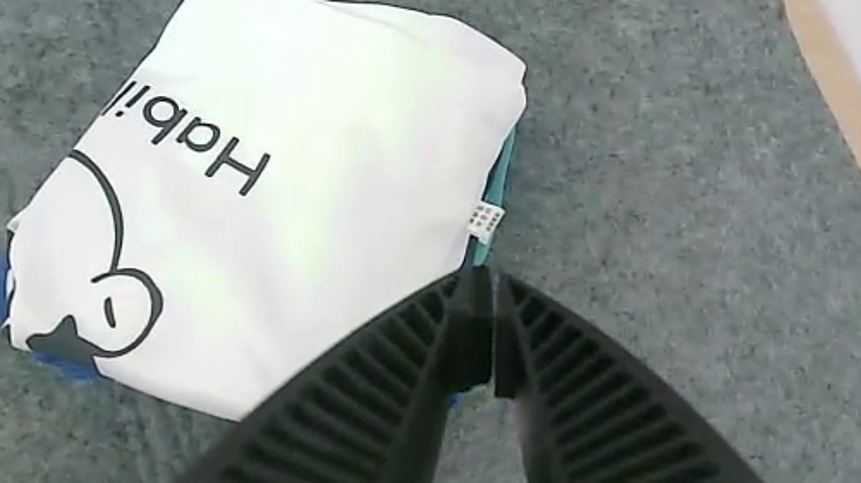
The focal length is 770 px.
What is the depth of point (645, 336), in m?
0.391
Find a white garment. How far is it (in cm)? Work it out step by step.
Position in the image: (277, 179)
Endpoints: (172, 400), (332, 5)
Span in the image = √((332 − 172)² + (400 − 5)²) = 426 px
Physical span ≈ 15.5 cm
Distance = focal length × physical span / span in the image = 770 × 15.5 / 426 = 28.0 cm
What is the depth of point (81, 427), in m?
0.293
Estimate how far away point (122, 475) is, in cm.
29.2
